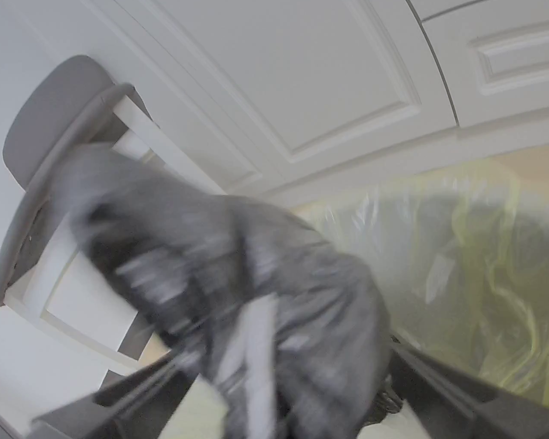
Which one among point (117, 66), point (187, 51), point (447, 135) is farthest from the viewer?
point (117, 66)

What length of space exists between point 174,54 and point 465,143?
1.952 ft

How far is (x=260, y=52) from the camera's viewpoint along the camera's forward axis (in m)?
0.342

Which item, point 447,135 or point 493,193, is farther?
point 447,135

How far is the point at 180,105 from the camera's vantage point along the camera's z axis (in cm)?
50.1

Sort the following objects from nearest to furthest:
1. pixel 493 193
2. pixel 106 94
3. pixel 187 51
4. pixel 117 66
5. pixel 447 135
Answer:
pixel 106 94 < pixel 493 193 < pixel 447 135 < pixel 187 51 < pixel 117 66

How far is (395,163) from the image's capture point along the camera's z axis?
0.414m

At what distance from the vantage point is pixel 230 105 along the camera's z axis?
0.456m

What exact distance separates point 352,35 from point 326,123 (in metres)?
0.168

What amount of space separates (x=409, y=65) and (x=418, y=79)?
0.026 m

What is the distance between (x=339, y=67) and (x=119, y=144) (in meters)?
0.340

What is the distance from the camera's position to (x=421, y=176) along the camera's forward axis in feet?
1.300

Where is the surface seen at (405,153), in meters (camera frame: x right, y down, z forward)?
(0.254, -0.133, 0.386)

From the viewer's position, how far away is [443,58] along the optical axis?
22.9 cm

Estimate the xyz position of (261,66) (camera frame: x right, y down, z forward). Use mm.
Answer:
(-26, -278, 364)

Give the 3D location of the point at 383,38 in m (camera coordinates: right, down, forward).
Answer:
(0.152, -0.268, 0.252)

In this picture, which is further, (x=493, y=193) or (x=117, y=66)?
(x=117, y=66)

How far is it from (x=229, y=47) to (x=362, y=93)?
0.253 meters

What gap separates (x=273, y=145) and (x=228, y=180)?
0.222m

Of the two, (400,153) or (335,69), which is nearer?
(335,69)

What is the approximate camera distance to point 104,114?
8.38 inches

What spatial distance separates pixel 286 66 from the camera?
1.144 feet

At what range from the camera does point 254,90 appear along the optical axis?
40.9cm
